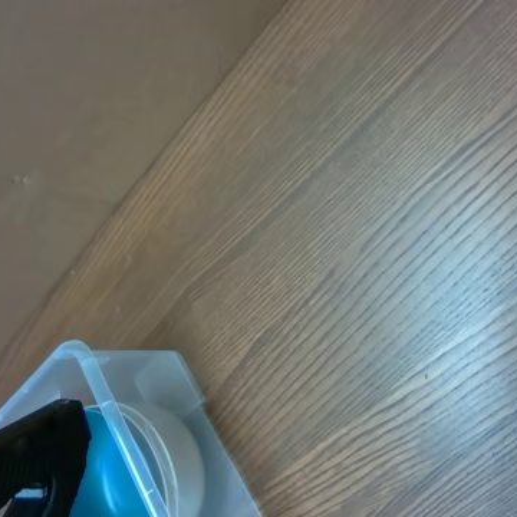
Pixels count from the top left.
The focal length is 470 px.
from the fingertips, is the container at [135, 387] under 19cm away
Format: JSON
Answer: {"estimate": false}
